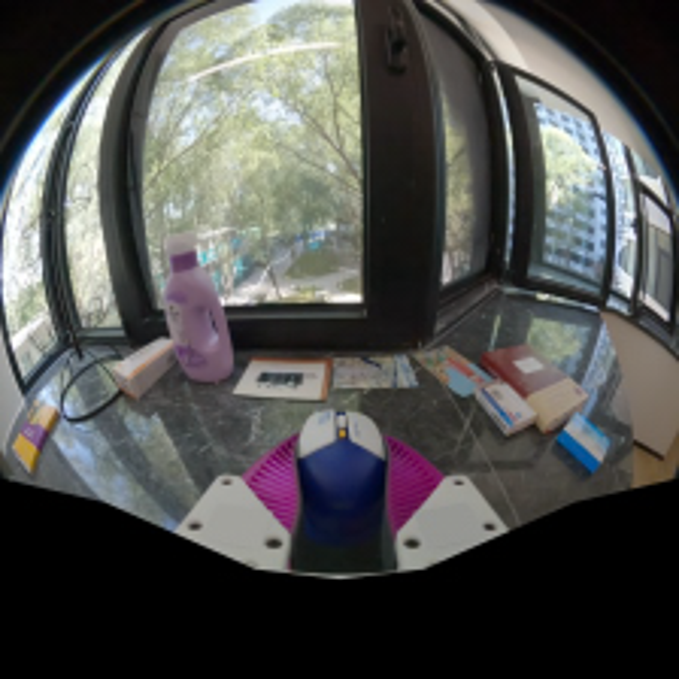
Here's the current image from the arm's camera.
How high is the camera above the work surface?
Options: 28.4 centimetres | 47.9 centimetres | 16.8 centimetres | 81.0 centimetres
28.4 centimetres

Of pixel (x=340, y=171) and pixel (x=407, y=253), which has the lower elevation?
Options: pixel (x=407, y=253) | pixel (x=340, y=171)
pixel (x=407, y=253)

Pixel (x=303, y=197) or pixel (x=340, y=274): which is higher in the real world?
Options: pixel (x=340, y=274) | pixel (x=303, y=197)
pixel (x=303, y=197)

